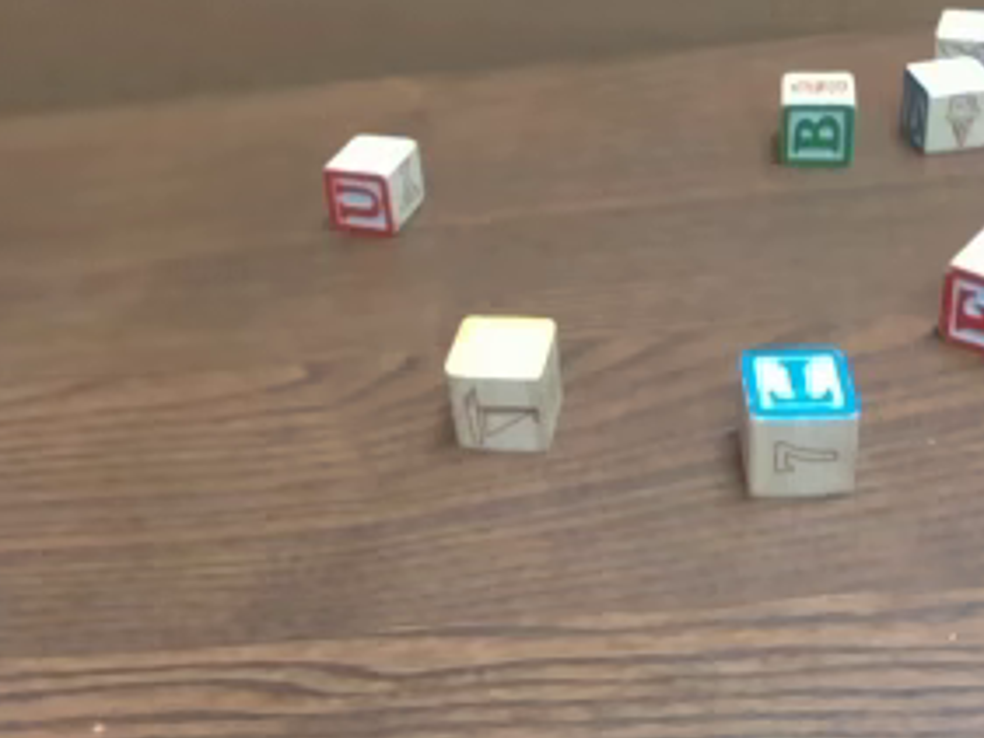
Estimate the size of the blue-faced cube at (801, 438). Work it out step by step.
True size ≈ 4.1 cm
Opposite edges: (801, 348), (801, 494)
Apparent size = 494 - 348 = 146 px
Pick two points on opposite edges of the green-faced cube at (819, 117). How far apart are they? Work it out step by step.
True size ≈ 3.8 cm
Opposite edges: (819, 75), (819, 166)
Apparent size = 166 - 75 = 91 px
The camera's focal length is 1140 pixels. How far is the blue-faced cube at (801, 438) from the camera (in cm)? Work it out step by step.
Depth = focal length * true size / apparent size = 1140 * 4.1 / 146 = 32.0 cm
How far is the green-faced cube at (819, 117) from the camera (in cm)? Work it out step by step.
Depth = focal length * true size / apparent size = 1140 * 3.8 / 91 = 47.6 cm
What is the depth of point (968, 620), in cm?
28.2
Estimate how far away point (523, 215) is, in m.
0.476
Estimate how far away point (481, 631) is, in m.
0.296
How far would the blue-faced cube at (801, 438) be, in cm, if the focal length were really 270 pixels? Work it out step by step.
Depth = focal length * true size / apparent size = 270 * 4.1 / 146 = 7.6 cm
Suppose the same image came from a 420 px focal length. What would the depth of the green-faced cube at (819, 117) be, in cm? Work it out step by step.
Depth = focal length * true size / apparent size = 420 * 3.8 / 91 = 17.5 cm
